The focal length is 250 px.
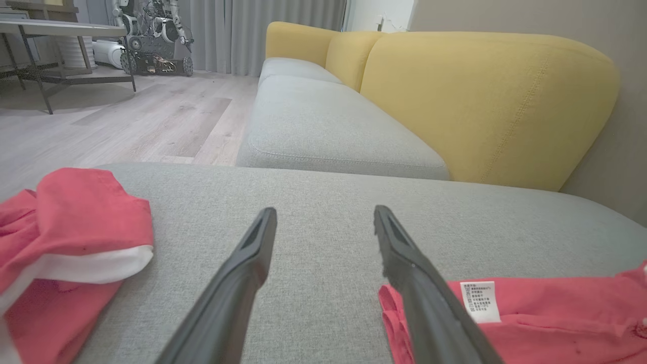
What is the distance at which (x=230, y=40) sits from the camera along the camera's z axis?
3081 mm

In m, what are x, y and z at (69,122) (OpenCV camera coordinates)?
(-1.397, -0.390, 1.278)

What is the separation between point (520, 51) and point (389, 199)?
21.11 inches

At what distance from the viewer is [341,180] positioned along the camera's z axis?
1.311 feet

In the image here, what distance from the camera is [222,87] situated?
254.2cm

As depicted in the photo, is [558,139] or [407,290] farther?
[558,139]

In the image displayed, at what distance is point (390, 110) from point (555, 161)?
25.27 inches

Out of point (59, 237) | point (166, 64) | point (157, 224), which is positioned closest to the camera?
point (59, 237)

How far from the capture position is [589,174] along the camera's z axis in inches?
24.87

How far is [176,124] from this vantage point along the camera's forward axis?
4.849 ft

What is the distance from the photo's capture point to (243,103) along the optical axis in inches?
82.36

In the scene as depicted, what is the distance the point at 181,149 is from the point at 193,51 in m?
2.608

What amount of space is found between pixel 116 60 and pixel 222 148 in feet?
7.466

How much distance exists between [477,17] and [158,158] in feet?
5.087

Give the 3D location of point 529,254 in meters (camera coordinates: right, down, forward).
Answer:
(0.250, 0.075, 0.292)

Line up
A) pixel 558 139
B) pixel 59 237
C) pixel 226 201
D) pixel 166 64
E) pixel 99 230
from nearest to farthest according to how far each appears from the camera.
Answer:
pixel 59 237
pixel 99 230
pixel 226 201
pixel 558 139
pixel 166 64

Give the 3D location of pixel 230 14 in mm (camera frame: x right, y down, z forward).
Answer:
(-1144, -2188, 2938)

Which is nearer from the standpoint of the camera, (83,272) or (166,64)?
(83,272)

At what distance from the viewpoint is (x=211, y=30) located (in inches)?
117.45

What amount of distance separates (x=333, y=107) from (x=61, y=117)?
1605mm

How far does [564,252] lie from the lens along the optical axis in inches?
12.22

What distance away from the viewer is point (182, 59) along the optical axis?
2674mm

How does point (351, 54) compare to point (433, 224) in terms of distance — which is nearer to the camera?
point (433, 224)
